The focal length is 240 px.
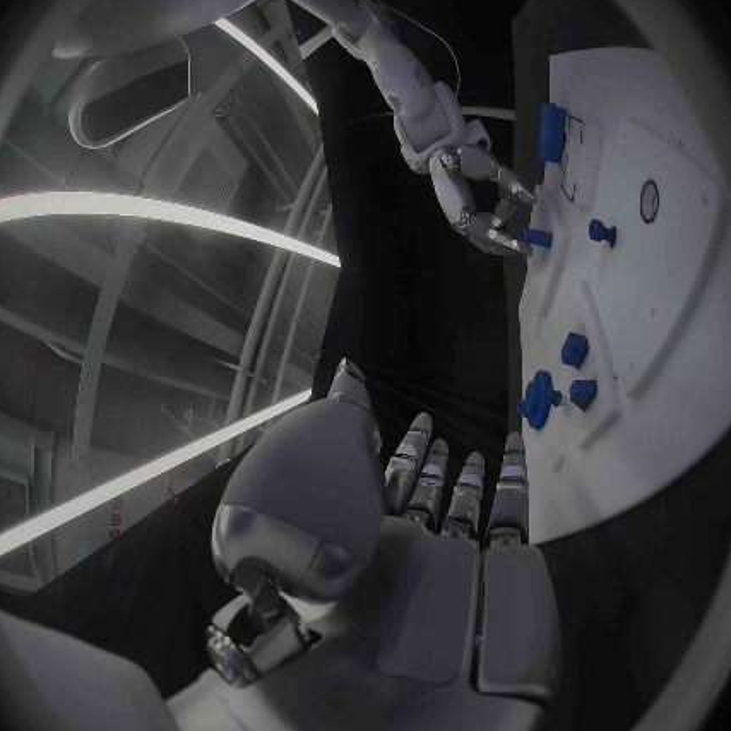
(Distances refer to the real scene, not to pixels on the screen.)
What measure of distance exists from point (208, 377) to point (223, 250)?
107.1 centimetres

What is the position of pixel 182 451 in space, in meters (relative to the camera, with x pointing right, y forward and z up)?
(-1.317, 1.298, -0.485)

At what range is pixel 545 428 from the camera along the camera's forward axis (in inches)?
8.57

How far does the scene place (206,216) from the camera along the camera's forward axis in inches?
49.01

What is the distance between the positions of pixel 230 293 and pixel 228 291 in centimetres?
2.4

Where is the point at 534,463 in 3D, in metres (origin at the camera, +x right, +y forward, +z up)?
(0.207, 0.228, -0.092)

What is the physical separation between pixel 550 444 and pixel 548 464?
0.058 feet

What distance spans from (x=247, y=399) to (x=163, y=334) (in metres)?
0.97

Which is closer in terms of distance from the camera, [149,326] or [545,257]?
[545,257]

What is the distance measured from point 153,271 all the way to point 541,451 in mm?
2523

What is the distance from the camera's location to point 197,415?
206.0cm

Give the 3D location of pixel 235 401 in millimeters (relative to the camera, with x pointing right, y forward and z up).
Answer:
(-1239, 1979, -267)

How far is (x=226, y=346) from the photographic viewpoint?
80.20 inches

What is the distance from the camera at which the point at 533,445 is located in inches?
9.64

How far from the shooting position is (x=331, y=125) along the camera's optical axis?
130.0 cm

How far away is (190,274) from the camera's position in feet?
5.74

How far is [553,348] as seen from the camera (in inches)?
8.82

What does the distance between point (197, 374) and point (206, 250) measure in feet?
3.27

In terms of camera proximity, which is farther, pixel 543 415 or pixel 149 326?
pixel 149 326

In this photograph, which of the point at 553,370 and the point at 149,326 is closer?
the point at 553,370

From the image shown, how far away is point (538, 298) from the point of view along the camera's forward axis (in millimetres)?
266
